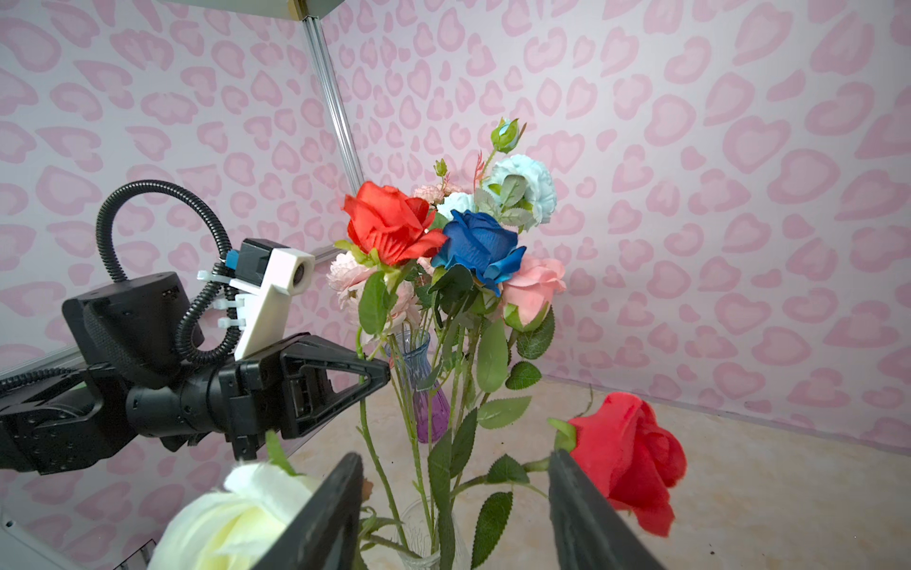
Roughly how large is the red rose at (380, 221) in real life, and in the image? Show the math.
True span ~ 6.8 cm
Edges: (344, 206), (440, 246)
Span in the image = sqrt((440 - 344)**2 + (246 - 206)**2) = 104 px
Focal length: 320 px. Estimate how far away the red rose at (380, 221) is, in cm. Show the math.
Distance = focal length * true span / span in the image = 320 * 6.8 / 104 = 20.9 cm
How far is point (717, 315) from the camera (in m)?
0.580
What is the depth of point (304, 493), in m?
0.109
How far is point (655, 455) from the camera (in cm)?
15.3
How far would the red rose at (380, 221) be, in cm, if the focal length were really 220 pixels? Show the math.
Distance = focal length * true span / span in the image = 220 * 6.8 / 104 = 14.4 cm
